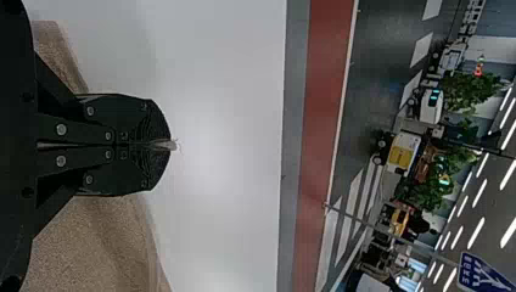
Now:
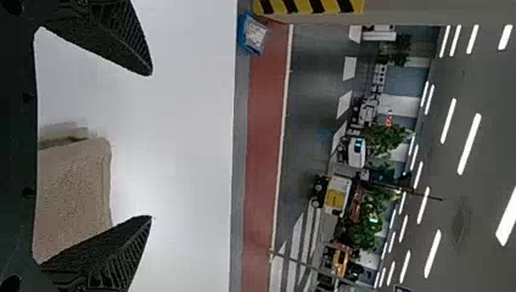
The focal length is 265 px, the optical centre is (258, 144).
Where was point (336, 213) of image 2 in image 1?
[400, 172]
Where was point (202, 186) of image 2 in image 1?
[243, 137]
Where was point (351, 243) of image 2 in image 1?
[413, 204]
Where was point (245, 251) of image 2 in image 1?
[299, 203]
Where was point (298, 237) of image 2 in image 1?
[356, 194]
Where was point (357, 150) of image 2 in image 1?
[431, 103]
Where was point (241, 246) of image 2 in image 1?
[296, 198]
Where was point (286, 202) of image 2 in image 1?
[344, 158]
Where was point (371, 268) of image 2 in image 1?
[435, 229]
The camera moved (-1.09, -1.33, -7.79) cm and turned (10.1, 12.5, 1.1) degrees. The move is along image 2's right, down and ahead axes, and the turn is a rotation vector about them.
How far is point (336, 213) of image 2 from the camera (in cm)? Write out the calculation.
Same point in image 1: (400, 172)
Lens distortion: small
Corrected for the turn = (400, 172) rotated by (-10.1, -12.5, -1.1) degrees = (336, 214)
Shift in y = 214 − 213 = 1 px, too small to triangulate
Depth by eye ≈ 536.7 cm
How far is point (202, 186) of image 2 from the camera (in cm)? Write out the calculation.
Same point in image 1: (243, 137)
Lens distortion: small
Corrected for the turn = (243, 137) rotated by (-10.1, -12.5, -1.1) degrees = (183, 186)
Shift in x = 183 − 202 = -19 px
Pixels from centre = 183 − 258 = -75 px
Depth = (focal length × move right − pixels from centre × move ahead) / shift = (265 × (-1.09) − (-75) × (-7.79)) / (-19) = (-288.85 − 584.25) / (-19) = -873.1 / (-19) = 46.0 cm
